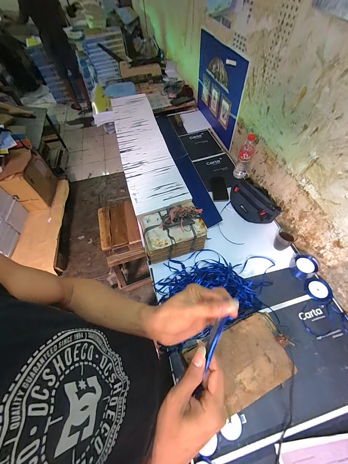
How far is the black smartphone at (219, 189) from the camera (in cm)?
96.9
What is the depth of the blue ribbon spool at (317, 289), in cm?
66.1
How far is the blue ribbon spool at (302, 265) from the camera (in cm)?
69.2
